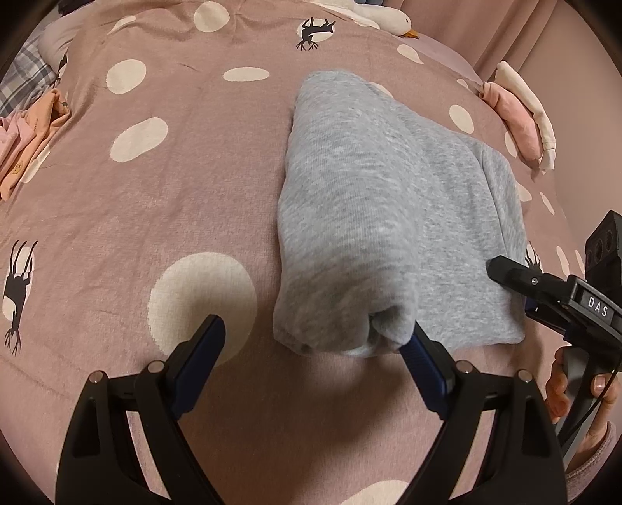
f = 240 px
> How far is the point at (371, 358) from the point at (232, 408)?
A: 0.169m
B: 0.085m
B
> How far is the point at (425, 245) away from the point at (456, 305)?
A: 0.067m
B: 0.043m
B
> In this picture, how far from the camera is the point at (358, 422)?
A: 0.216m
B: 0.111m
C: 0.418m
B
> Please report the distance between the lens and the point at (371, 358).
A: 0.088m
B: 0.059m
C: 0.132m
C
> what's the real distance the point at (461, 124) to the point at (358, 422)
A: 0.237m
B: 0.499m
B
